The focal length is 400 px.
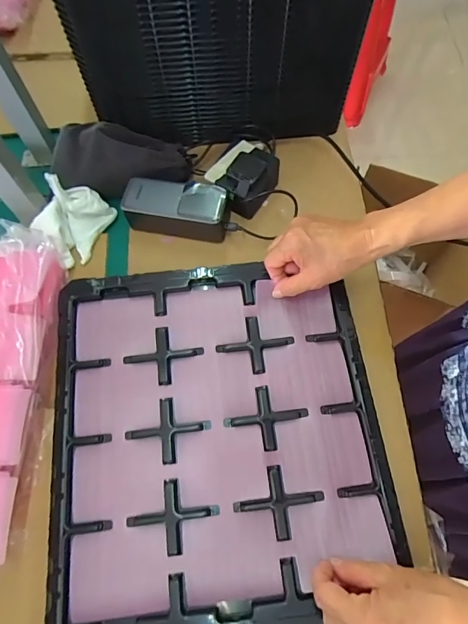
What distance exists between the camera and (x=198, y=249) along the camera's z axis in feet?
1.715

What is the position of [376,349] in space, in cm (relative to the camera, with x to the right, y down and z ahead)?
(17.4, 4.6, 48.5)

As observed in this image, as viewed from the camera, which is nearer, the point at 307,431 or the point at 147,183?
the point at 307,431

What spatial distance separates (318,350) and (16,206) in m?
0.401

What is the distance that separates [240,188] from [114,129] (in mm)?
188

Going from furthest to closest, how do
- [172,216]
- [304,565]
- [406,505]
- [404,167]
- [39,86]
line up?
[404,167]
[39,86]
[172,216]
[406,505]
[304,565]

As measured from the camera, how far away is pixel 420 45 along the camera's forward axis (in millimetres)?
1827

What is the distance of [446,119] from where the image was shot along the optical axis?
163.7 cm

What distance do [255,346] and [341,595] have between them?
0.776ft

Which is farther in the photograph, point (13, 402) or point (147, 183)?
point (147, 183)

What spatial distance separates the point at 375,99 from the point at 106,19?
5.521 feet

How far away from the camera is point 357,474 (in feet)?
1.328

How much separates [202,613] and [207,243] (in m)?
0.398

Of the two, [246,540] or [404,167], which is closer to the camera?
[246,540]

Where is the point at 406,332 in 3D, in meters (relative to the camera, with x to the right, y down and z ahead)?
(0.371, 0.044, 0.851)

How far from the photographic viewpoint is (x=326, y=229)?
420mm

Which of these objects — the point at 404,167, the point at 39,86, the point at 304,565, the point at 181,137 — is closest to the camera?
the point at 304,565

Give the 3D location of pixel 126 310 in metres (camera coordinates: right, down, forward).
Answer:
(-0.129, -0.002, 0.479)

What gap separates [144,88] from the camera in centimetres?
49.8

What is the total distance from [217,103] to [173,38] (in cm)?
10.0

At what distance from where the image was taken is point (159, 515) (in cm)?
39.2

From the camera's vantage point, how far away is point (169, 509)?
39.2cm

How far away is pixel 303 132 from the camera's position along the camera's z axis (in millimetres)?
575
